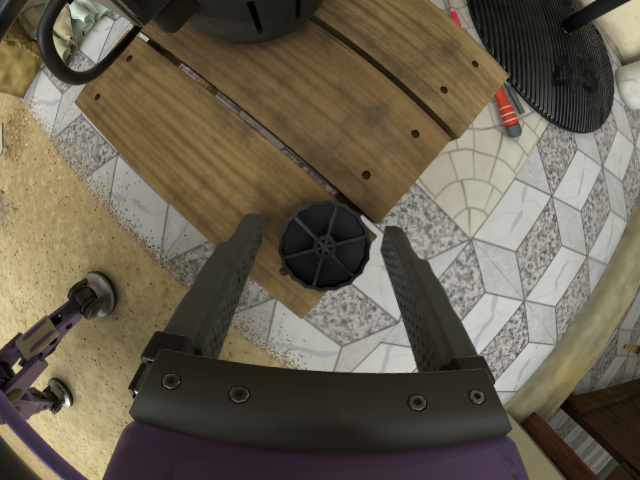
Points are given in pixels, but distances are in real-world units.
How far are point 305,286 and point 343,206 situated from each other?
47 millimetres

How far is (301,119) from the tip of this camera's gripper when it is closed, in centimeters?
7.0

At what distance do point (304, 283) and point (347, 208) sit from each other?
0.151 ft

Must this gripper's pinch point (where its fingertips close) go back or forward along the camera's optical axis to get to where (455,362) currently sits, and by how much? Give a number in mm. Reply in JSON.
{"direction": "back", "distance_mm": 93}

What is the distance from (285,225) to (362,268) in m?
0.05

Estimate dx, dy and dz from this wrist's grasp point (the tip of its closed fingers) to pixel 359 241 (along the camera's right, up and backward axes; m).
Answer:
(0.020, -0.005, 0.009)

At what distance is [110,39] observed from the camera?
40.5cm

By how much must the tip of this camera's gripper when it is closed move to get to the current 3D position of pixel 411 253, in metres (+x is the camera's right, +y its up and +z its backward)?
(0.042, -0.011, 0.032)

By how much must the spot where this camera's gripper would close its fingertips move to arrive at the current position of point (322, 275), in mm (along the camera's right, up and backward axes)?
(0, -24, 6)

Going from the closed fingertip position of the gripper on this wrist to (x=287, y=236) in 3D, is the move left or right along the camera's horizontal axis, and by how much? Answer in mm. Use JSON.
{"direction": "left", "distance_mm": 19}

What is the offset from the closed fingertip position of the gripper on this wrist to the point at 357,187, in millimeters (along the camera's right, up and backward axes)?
(21, 28, -7)

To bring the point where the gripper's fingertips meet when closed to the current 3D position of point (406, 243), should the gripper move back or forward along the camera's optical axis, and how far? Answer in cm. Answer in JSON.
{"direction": "back", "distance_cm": 2.2}

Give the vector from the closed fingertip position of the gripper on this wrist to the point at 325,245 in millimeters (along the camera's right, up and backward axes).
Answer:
(1, -7, 13)

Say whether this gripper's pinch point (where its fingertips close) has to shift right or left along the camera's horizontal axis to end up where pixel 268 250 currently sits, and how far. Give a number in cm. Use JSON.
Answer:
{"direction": "left", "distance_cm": 3.4}

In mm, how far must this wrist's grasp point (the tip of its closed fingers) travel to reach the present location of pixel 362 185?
38

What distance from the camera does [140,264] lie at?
1.548ft

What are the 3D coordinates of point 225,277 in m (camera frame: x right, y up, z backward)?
(-0.035, -0.014, -0.106)

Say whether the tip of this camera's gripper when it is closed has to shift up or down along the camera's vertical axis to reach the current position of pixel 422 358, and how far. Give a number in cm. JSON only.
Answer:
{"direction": "down", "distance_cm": 4.4}

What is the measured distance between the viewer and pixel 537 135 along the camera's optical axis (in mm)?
453

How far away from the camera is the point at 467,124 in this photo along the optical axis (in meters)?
0.17
